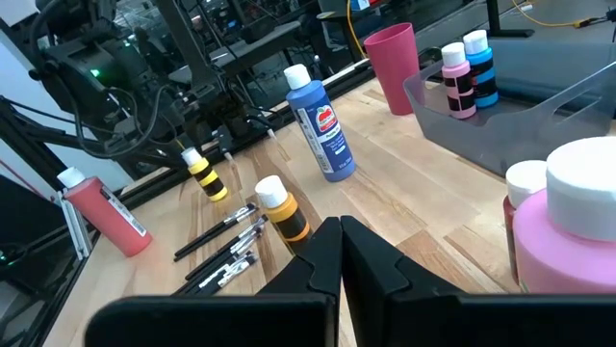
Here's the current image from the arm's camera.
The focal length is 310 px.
Input: I'm trying to aim at the blue bottle at 306,96 — tell me the sideways and up/down shift.
Output: 22 millimetres to the left, 11 millimetres up
Input: gripper to the red cup at 390,44: go left or go right?
Output: right
Input: What's the approach-axis offset to the red cup at 390,44 from the fingertips?
Output: ~404 millimetres
